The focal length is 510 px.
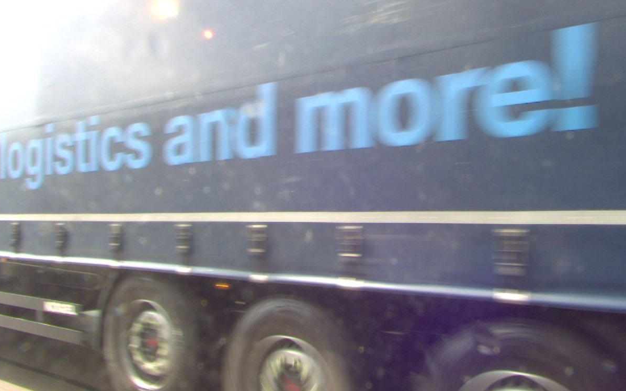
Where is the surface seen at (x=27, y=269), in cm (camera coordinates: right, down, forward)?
(-297, 77, 582)

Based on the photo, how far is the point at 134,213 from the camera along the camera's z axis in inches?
143

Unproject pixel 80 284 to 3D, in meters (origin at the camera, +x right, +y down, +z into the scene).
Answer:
(-2.06, 0.78, 4.90)

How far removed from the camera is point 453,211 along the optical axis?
2085 millimetres

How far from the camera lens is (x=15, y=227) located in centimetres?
476

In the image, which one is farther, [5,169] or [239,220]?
[5,169]

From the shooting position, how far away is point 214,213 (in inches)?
123

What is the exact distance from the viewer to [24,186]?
4649 mm

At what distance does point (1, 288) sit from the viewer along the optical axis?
5.28 meters

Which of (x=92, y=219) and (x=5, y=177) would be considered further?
(x=5, y=177)

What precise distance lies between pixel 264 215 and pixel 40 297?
357cm

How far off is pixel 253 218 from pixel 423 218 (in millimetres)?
1080

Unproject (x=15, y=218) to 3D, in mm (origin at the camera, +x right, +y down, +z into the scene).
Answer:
(-2471, 198, 4671)

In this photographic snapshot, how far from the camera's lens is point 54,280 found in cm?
533

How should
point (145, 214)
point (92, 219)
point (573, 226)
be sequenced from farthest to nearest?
1. point (92, 219)
2. point (145, 214)
3. point (573, 226)

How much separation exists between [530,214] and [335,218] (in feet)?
3.06

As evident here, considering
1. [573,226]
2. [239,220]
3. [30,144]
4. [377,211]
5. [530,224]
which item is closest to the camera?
[573,226]

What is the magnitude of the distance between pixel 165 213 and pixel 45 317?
8.50 feet

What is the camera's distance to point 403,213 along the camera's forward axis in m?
2.23

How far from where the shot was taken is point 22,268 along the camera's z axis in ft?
19.4

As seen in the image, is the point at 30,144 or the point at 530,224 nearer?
the point at 530,224

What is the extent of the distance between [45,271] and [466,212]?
4763 millimetres

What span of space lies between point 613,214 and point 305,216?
1.40 meters
